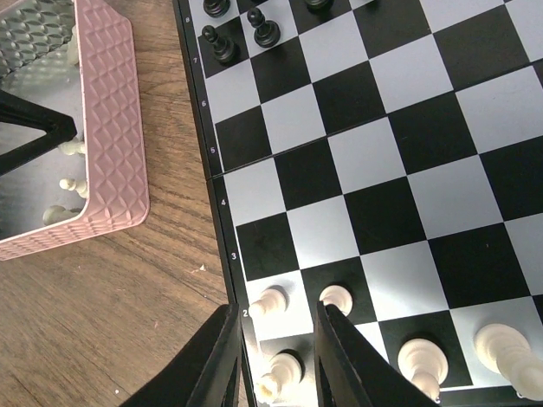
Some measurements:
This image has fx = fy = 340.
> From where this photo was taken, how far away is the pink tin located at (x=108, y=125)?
That's 0.218 m.
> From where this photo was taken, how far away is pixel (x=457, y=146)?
I'd say 0.155 m.
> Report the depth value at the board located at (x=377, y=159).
Close to 0.168 m.
